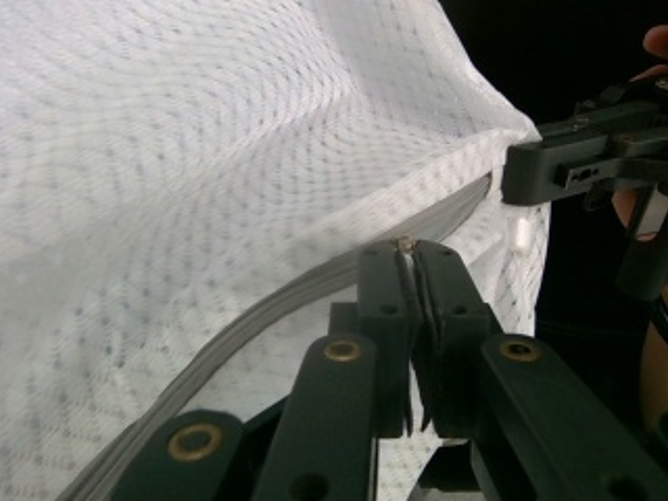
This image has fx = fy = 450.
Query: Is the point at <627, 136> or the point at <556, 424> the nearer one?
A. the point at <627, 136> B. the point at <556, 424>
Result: B.
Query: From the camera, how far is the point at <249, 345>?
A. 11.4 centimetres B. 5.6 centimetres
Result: A.
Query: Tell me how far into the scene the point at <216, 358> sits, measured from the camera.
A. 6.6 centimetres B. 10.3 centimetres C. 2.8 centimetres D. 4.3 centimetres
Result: B.
